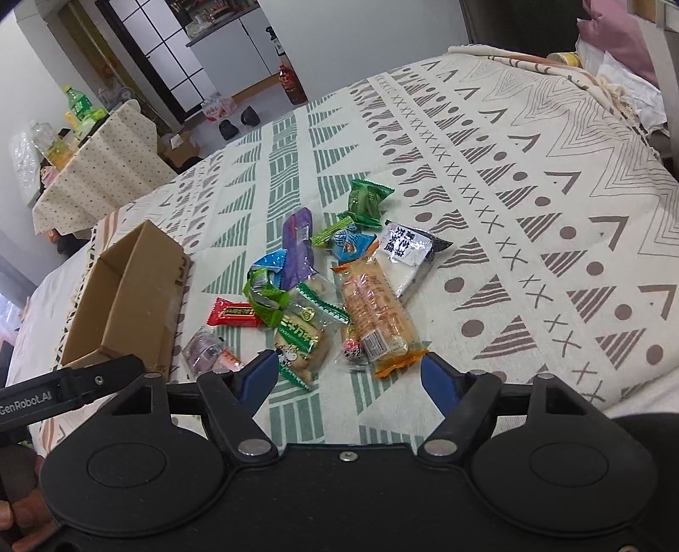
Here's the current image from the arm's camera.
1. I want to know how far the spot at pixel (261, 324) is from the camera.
Approximately 31.9 centimeters
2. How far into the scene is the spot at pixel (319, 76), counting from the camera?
Approximately 140.3 centimeters
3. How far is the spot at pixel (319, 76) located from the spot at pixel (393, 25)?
Approximately 47.4 centimeters
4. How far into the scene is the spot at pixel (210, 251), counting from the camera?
Approximately 43.2 centimeters
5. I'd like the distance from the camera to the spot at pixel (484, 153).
Approximately 33.8 centimeters
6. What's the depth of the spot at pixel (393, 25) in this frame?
Approximately 117.5 centimeters
